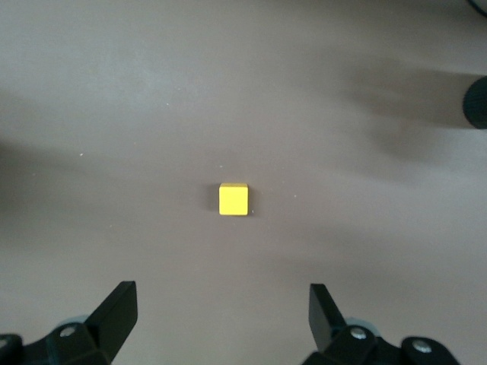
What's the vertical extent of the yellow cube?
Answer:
4.1 cm
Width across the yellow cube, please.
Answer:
5.0 cm
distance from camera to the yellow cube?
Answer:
52.1 cm
